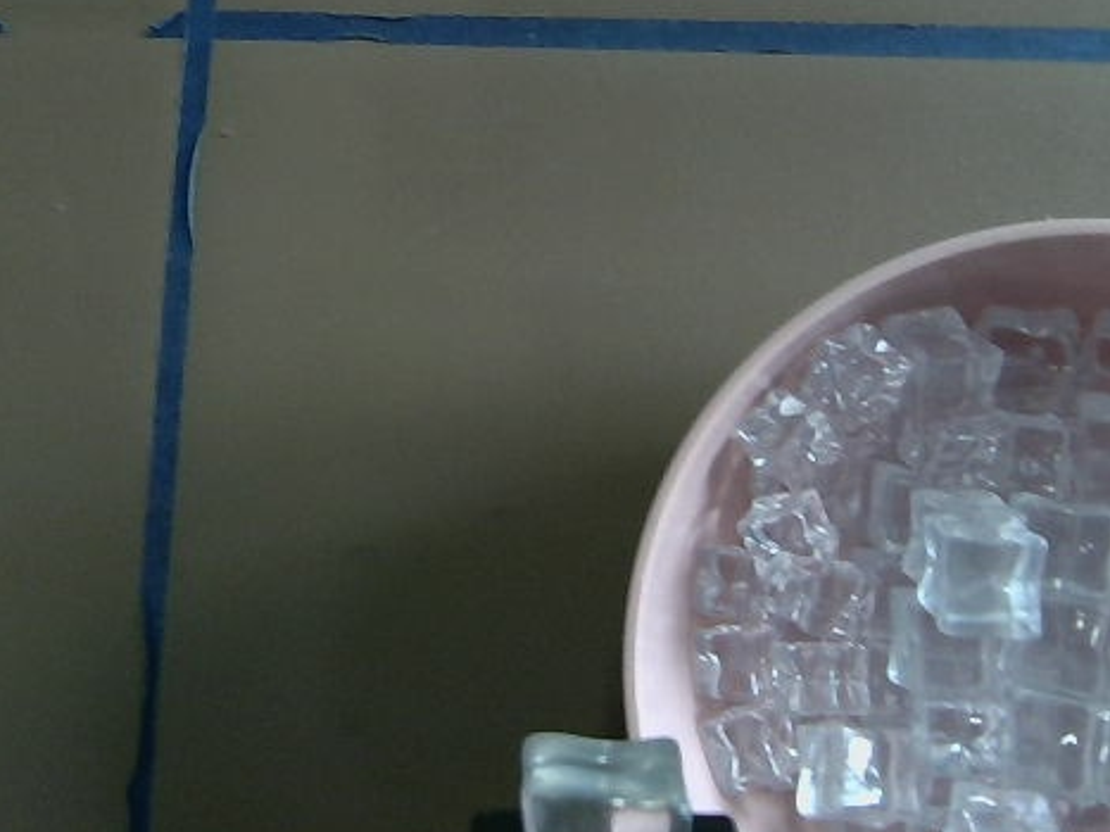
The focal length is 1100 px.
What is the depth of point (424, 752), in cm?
35.6
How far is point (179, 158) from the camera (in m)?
0.38
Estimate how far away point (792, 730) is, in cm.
29.0
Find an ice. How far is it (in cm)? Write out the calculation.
Position in the image: (597, 799)
Edges: (521, 796), (685, 796)
Size in pixels = 685 − 521 = 164 px
Real size ≈ 2.2 cm
Distance = focal length × real size / size in pixels = 1100 × 2.2 / 164 = 14.8 cm
